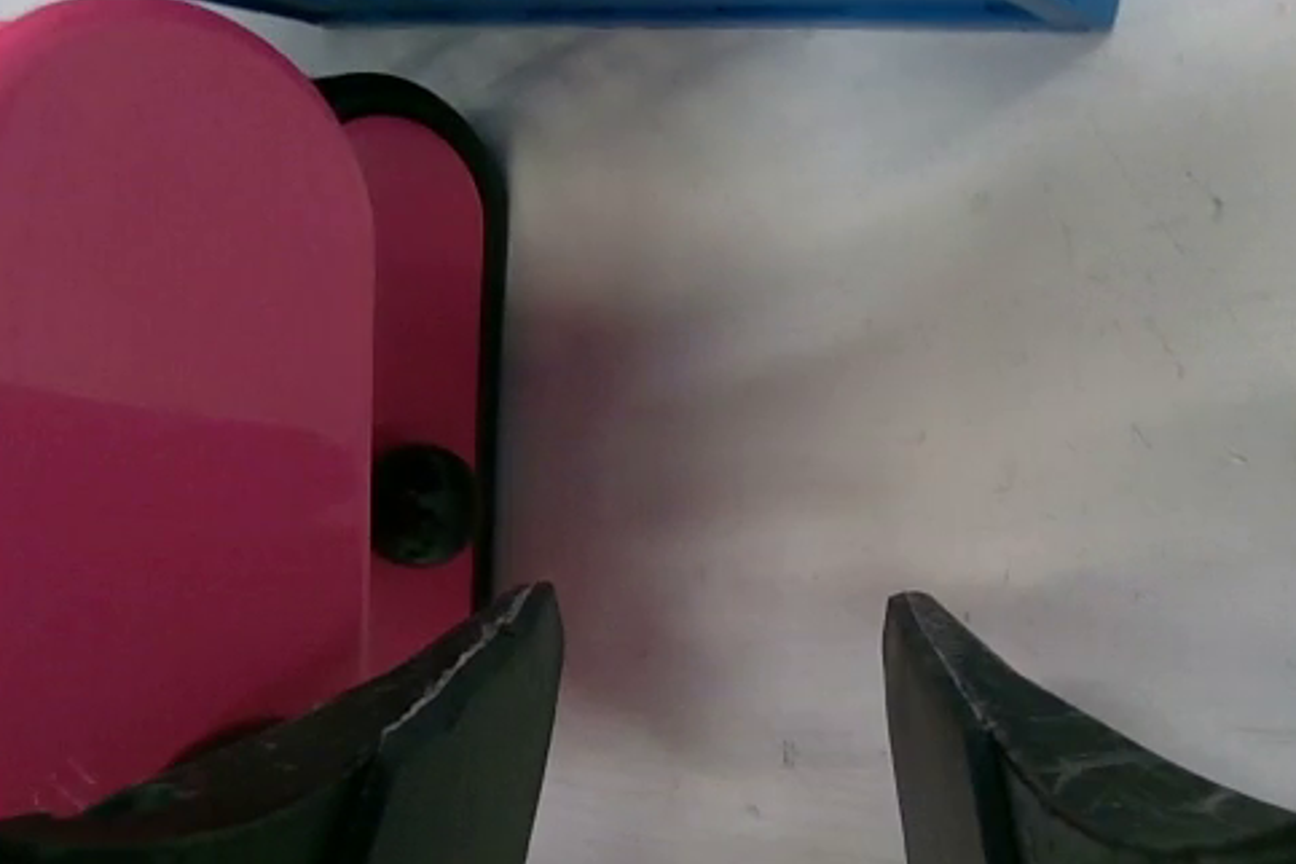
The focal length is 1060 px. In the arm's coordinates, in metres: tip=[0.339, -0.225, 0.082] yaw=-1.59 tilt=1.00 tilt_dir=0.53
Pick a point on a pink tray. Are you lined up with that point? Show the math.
Pink tray: at (135, 376)
Spot straight below the gripper: (946, 559)
Gap right in the image ≈ -0.025 m
Gap up in the image ≈ 0.033 m
Image right, in the arm's axes = (cos(yaw), sin(yaw)) = (cos(-1.59), sin(-1.59)) = (-0.019, -1.000)
Image up, in the arm's axes = (-sin(yaw), cos(yaw)) = (1.000, -0.019)
Move = gap right · image right + gap up · image up = -0.025 · (-0.019, -1.000) + 0.033 · (1.000, -0.019) = (0.033, 0.024) m
Goal = tip + move = (0.339, -0.225) + (0.033, 0.024) = (0.372, -0.201) m
Distance to move = √(0.033² + 0.024²) = 0.041 m
Lined up (within 0.02 m)? 0.041 ≥ 0.02, so no
